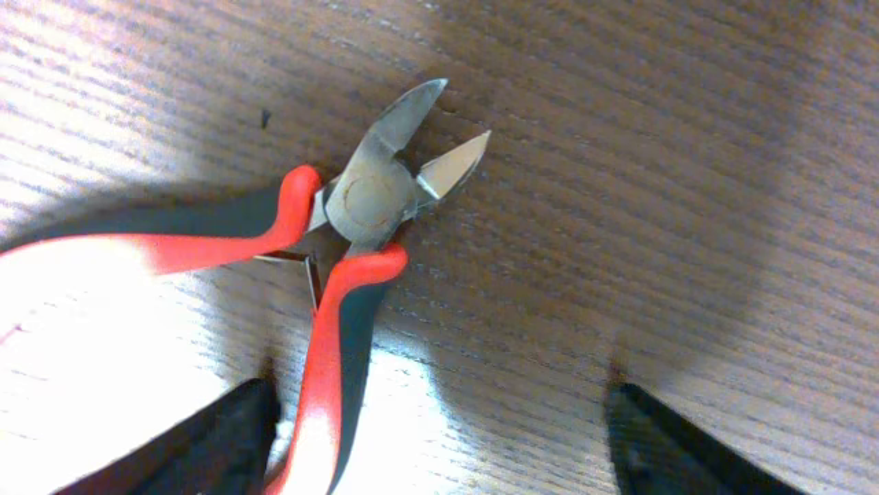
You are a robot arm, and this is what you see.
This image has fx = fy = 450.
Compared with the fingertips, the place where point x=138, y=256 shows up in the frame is higher.
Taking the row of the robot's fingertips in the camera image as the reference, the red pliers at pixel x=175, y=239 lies above it.
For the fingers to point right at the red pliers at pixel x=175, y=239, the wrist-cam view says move up.
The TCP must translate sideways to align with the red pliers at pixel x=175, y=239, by 5 cm to the left.
